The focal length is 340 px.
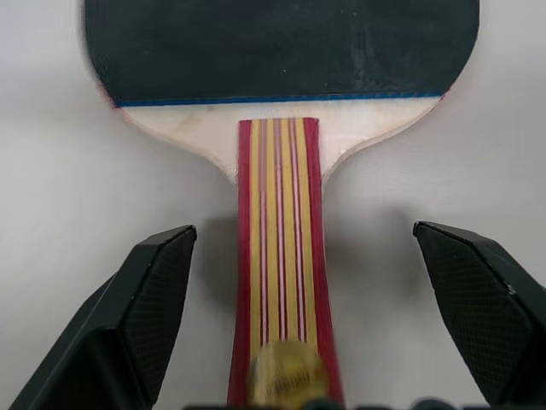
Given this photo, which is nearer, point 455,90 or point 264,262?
point 264,262

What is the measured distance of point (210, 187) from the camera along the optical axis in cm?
12.6

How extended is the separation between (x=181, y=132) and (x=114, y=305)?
0.238 ft

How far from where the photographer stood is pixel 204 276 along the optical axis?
0.115 m

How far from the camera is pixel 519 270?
0.227ft

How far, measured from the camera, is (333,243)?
117 mm

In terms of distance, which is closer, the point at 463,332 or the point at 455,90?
the point at 463,332

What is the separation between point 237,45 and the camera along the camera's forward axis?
12.7 cm

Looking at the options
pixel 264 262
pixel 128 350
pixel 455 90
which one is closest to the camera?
pixel 128 350

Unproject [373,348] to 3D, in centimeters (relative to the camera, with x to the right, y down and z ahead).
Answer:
(3.2, 4.4, 10.4)

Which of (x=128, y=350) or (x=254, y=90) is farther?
(x=254, y=90)

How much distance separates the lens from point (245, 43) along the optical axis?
128mm

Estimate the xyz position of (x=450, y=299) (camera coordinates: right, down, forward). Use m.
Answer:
(0.046, 0.024, 0.085)

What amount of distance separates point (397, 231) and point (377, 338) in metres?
0.037

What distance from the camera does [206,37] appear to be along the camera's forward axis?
12.8cm

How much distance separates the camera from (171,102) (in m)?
0.121

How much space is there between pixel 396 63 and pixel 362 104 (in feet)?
0.074

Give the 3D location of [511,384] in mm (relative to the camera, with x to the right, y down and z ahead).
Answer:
(46, 34, 64)

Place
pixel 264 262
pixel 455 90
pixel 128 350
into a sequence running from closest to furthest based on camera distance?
pixel 128 350
pixel 264 262
pixel 455 90

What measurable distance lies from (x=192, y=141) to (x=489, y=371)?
4.15 inches

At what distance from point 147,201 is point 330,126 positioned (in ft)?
0.235

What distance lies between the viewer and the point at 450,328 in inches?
3.33
